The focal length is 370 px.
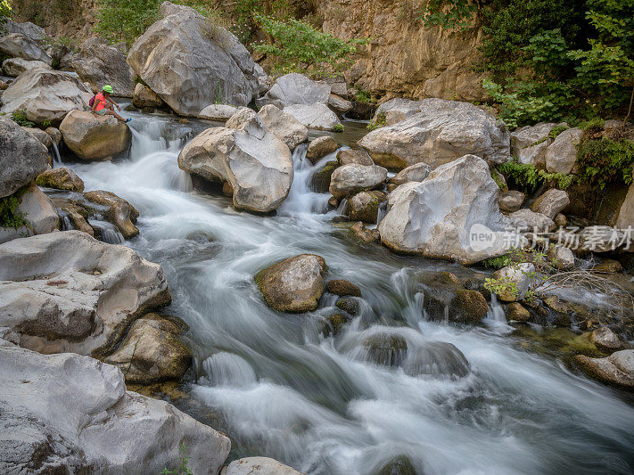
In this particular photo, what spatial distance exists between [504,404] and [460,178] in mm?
3785

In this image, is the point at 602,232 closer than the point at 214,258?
No

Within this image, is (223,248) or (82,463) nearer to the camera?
(82,463)

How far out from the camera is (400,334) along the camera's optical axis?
4.70m

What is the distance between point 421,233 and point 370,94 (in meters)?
13.4

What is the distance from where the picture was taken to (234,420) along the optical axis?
10.4 ft

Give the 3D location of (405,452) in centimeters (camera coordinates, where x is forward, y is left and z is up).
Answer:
(324, -76, -185)

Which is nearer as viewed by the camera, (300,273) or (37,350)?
(37,350)

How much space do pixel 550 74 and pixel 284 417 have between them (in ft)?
37.3

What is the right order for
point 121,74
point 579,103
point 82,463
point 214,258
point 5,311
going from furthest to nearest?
point 121,74 → point 579,103 → point 214,258 → point 5,311 → point 82,463

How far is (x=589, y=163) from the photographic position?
769 centimetres

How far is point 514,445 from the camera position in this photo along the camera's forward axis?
11.6 ft

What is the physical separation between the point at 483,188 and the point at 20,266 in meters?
6.55

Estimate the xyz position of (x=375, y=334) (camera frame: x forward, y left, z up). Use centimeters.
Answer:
(460, -72, -119)

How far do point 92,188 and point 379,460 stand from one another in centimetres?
655

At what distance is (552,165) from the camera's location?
26.4 ft

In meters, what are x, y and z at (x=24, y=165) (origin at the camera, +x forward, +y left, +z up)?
(3.91, 3.10, 0.77)

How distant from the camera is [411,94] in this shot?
1588 cm

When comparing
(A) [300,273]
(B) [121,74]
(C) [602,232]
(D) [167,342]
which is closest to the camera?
(D) [167,342]

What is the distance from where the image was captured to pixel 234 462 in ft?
7.71

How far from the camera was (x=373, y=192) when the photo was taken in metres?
7.66

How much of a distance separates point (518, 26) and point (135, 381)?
12.9 meters

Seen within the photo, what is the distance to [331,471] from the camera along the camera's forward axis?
2999 mm
